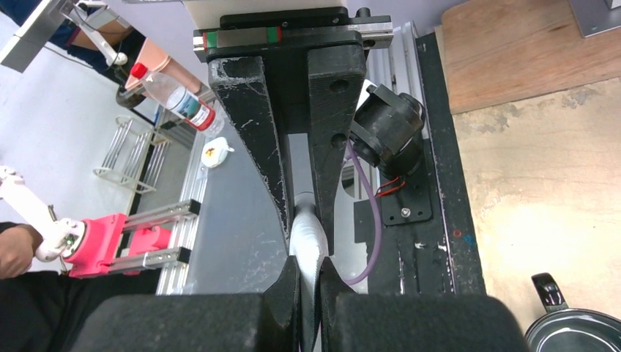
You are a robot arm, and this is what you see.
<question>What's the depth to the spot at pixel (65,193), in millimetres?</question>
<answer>About 2076 millimetres.</answer>
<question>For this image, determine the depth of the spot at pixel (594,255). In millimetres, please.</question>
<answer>About 327 millimetres.</answer>
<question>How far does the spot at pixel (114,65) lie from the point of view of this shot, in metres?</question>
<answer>About 1.313 metres.</answer>
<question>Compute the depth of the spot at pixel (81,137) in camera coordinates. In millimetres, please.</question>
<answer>About 2206 millimetres.</answer>
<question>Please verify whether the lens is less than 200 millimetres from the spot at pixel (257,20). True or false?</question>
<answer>True.</answer>
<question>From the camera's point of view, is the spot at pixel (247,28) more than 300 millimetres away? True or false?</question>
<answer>False.</answer>
